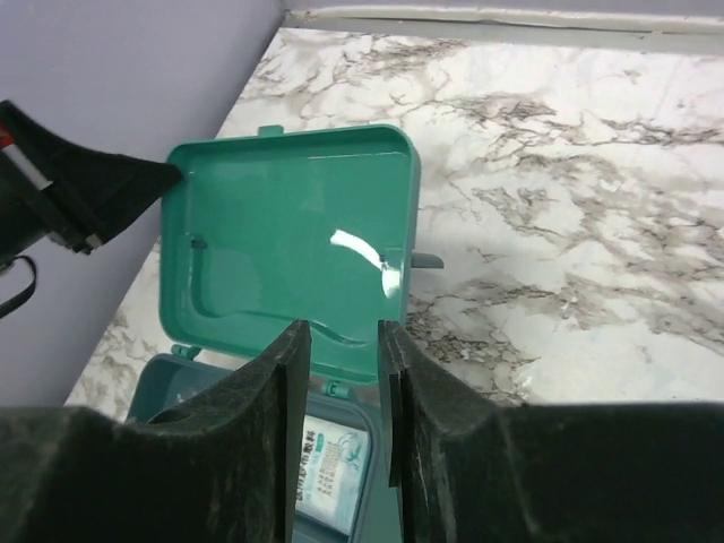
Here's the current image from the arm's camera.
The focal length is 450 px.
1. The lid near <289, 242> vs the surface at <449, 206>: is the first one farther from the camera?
no
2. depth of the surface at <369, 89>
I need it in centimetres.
52 centimetres
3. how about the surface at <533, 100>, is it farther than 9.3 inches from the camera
yes
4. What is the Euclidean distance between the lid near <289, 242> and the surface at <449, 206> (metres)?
0.17 metres
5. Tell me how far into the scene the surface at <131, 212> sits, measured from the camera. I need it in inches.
13 inches
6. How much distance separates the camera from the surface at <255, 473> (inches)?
3 inches
